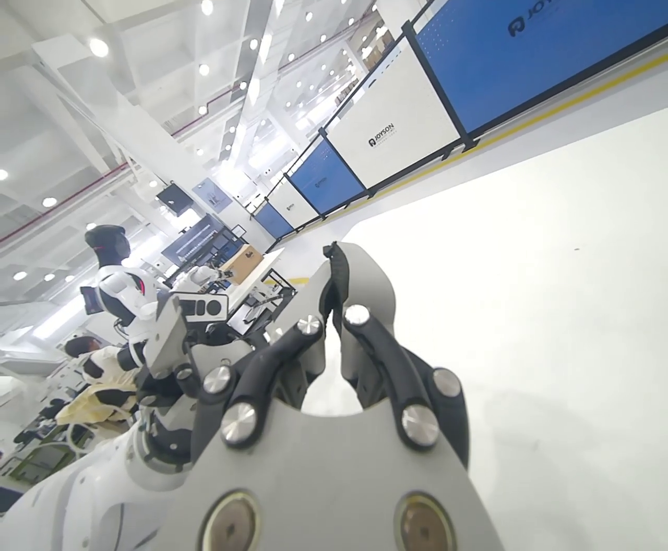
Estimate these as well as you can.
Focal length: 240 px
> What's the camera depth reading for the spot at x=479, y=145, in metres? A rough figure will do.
2.2
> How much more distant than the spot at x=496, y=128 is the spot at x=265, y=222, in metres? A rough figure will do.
3.0
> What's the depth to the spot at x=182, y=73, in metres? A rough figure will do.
3.7
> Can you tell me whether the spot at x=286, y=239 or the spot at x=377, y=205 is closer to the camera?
spot at x=377, y=205
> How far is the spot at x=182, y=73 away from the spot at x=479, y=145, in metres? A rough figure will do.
4.5
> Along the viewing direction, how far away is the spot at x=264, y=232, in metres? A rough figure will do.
5.1
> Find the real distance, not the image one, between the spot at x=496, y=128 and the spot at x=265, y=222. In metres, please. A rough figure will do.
4.4
